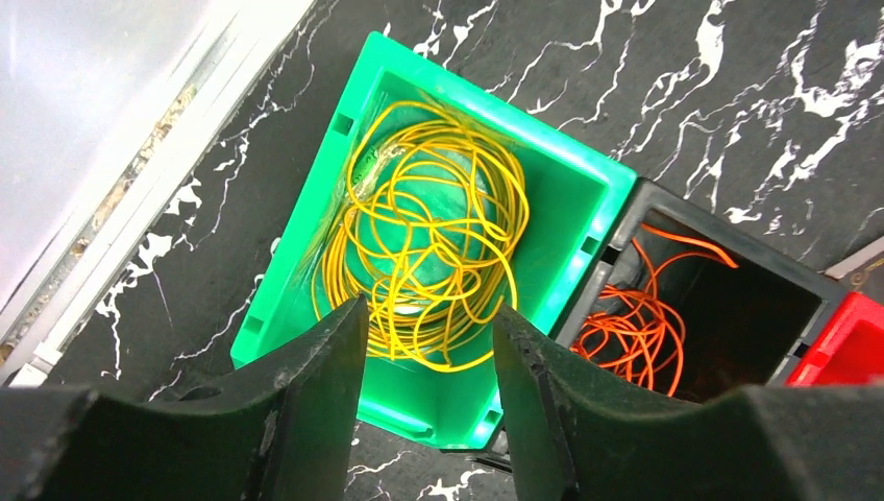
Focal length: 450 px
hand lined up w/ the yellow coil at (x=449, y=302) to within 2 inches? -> No.
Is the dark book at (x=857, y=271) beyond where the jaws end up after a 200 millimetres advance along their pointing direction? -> No.
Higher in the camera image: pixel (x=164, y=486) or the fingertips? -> The fingertips.
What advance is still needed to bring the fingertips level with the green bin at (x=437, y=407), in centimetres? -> Approximately 1.4 centimetres.
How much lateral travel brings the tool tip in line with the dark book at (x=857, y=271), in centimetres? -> Right by 27.3 centimetres.
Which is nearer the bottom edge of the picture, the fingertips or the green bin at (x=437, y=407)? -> The green bin at (x=437, y=407).
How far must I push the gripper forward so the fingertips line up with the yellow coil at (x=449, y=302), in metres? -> Approximately 0.063 metres.
